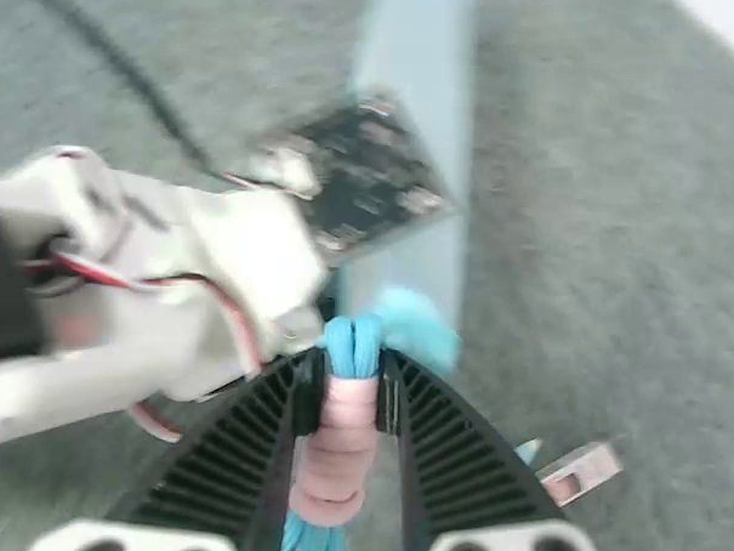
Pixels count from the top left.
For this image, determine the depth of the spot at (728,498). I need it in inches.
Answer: It's roughly 11.5 inches from the lens.
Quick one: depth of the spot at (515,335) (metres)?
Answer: Estimated at 0.304 metres.
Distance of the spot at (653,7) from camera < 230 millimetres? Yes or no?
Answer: no
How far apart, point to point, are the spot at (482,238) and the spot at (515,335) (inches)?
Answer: Straight line: 2.3 inches.
